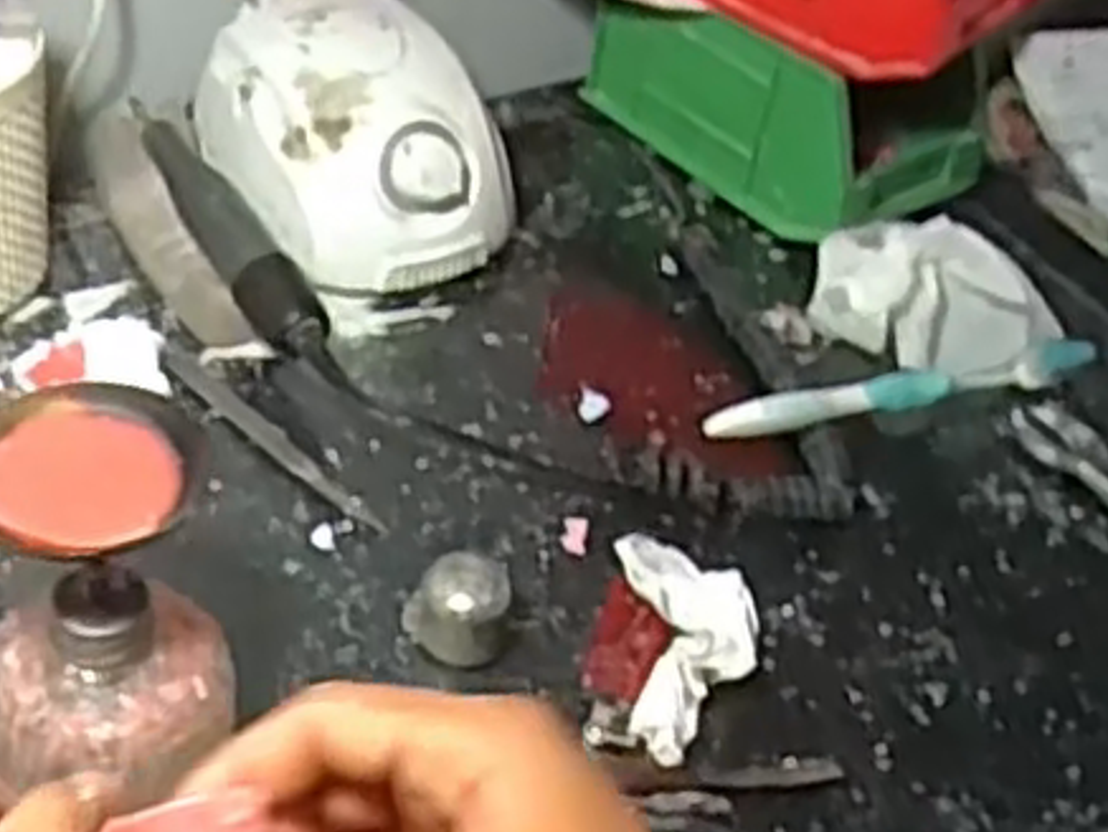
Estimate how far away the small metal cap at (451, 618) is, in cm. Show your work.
Endpoints: (457, 551), (457, 670)
Actual span ≈ 4.0 cm
Span in the image = 670 − 551 = 119 px
Focal length ≈ 1610 px
Distance from the camera = focal length × actual span / span in the image = 1610 × 4.0 / 119 = 54.1 cm
